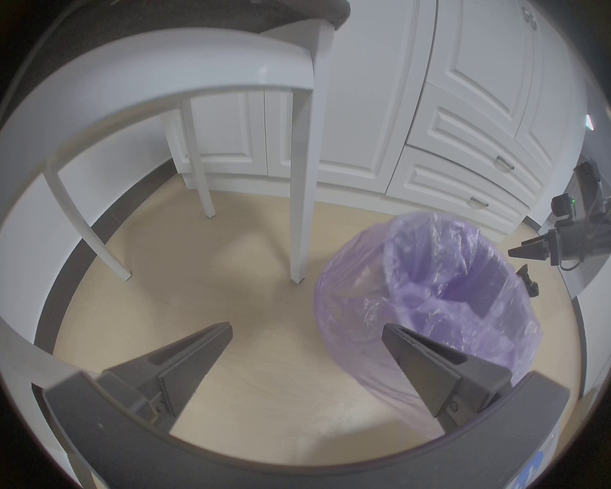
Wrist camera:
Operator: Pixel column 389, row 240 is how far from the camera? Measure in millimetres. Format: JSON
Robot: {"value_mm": 146}
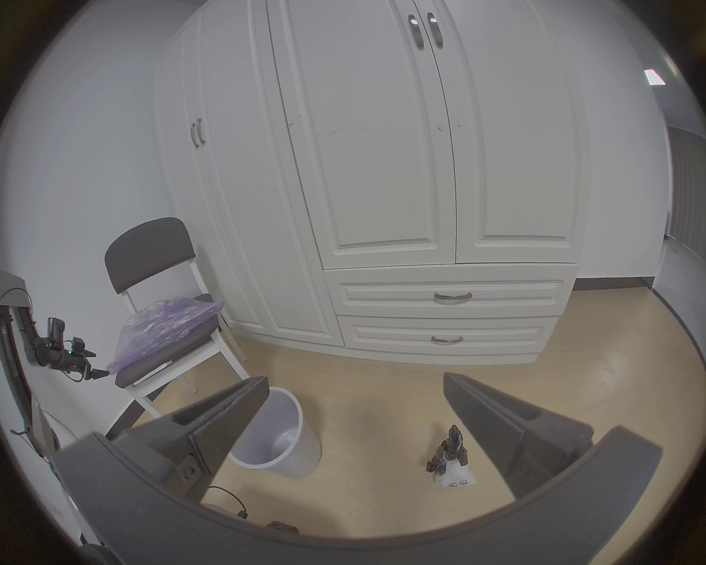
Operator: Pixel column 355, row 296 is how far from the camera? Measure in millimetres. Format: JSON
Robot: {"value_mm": 628}
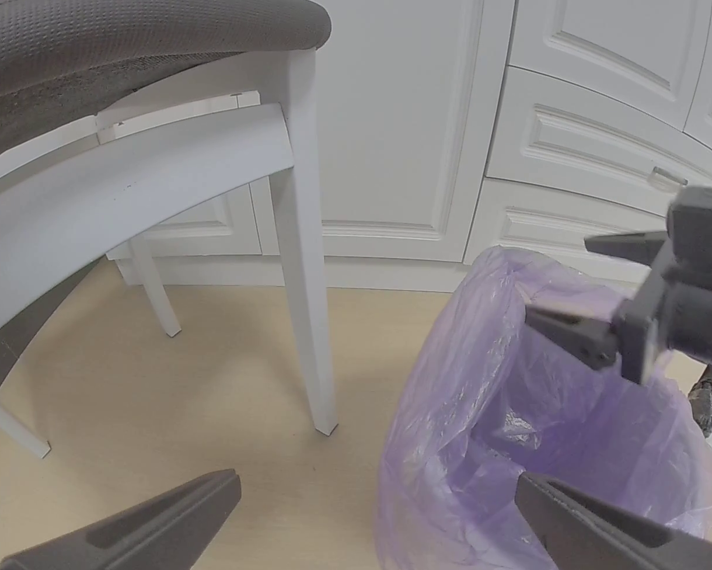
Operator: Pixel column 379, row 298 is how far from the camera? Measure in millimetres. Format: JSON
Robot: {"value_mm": 632}
